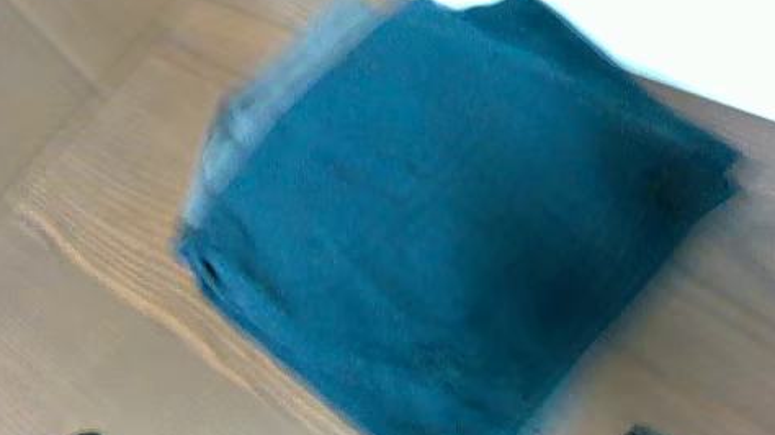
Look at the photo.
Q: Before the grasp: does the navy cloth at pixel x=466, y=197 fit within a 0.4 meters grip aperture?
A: yes
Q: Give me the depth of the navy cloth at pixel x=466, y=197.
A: 0.340 meters
